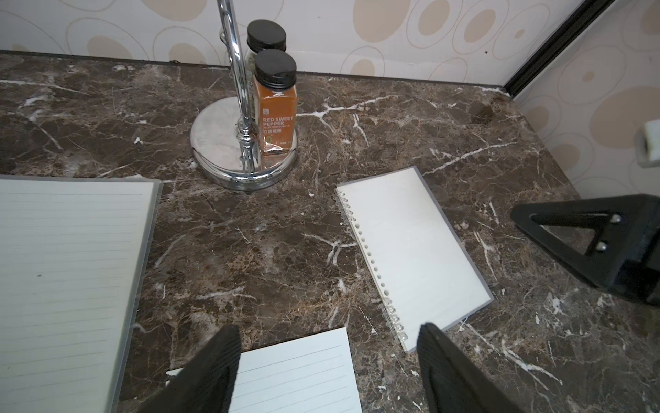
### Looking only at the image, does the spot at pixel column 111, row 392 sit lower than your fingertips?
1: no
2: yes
2

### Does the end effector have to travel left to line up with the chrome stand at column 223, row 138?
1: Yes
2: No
1

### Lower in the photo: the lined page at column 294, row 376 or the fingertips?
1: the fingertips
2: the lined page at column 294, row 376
2

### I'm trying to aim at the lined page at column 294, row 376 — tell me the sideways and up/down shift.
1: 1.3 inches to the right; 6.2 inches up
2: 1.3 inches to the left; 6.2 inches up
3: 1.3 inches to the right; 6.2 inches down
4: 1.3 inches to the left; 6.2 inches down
4

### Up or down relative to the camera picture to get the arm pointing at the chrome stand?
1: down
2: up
2

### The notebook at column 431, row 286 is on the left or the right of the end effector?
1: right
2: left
1

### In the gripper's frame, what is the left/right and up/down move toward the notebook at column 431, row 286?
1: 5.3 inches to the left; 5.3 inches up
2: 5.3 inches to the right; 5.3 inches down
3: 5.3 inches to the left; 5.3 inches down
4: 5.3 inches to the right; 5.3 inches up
2

